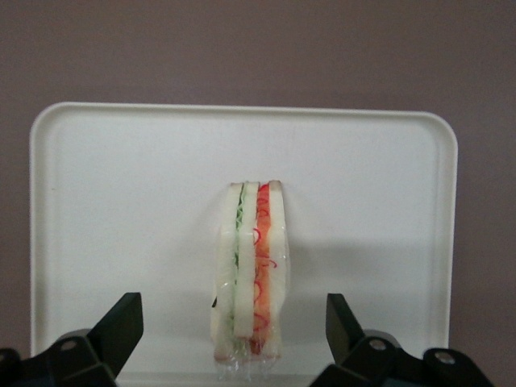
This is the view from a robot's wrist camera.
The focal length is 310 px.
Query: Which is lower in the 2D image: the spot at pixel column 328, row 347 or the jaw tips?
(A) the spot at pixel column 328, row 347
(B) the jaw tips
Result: (A)
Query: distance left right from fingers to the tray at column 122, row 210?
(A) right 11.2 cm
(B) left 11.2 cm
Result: (B)
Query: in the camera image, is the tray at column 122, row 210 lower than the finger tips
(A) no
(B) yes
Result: (A)
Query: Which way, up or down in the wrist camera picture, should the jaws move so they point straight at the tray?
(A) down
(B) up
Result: (B)
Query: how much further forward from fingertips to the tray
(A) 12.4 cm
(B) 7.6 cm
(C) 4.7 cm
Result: (A)
